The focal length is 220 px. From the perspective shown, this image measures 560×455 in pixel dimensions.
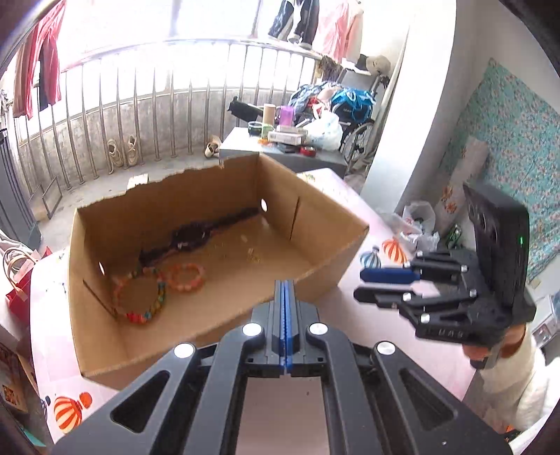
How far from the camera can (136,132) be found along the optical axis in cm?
125.4

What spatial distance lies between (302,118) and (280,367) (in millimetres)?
1524

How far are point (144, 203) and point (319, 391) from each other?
0.315m

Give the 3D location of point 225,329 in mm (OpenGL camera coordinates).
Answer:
(-36, -62, -131)

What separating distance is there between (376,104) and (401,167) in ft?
1.955

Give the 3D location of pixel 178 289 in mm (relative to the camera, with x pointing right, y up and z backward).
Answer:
(-129, -69, -248)

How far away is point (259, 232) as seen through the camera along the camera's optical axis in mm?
354

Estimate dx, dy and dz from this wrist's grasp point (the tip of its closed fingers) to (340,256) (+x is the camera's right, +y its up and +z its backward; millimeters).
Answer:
(57, 15, -68)

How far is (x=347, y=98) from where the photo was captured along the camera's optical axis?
3.674 feet

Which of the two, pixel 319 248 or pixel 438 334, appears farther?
pixel 319 248

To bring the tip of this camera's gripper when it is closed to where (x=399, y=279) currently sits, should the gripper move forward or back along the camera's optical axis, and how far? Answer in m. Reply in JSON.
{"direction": "forward", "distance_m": 0.046}

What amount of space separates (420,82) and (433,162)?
55.0 centimetres

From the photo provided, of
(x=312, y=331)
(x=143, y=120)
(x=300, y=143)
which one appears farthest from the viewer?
(x=143, y=120)

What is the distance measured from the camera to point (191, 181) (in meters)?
0.282

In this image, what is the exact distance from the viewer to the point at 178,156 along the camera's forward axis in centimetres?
157.3

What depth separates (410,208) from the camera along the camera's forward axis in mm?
1114

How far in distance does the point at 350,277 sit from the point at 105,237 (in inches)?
14.36

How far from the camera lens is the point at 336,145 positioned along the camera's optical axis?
954mm

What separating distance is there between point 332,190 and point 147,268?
42.0 cm

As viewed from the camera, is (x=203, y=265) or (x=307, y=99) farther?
(x=307, y=99)

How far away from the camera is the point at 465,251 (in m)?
0.166

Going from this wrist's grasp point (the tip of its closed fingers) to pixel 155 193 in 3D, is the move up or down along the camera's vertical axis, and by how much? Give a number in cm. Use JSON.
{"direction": "up", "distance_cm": 9.2}

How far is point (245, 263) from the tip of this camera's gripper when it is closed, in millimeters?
179

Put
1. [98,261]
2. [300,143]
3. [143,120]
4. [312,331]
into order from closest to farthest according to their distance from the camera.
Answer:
[312,331]
[98,261]
[300,143]
[143,120]

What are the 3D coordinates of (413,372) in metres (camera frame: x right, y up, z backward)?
(0.045, -0.046, -0.051)

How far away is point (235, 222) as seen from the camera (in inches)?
14.12
